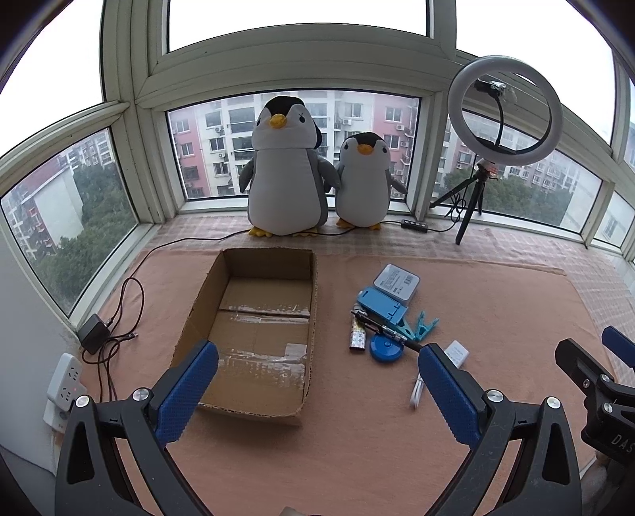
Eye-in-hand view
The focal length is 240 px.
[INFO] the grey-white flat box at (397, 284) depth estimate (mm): 400
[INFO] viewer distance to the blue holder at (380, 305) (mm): 375
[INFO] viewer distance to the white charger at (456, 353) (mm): 302
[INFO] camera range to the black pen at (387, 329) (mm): 337
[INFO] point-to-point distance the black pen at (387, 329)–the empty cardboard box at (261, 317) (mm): 193
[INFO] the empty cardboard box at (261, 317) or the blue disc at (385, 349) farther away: empty cardboard box
